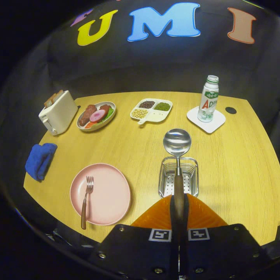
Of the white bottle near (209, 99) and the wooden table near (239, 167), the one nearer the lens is the wooden table.
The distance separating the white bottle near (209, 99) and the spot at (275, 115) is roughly 58.9cm.
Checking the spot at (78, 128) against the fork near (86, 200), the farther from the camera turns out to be the spot at (78, 128).
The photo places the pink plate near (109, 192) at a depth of 32.1cm.
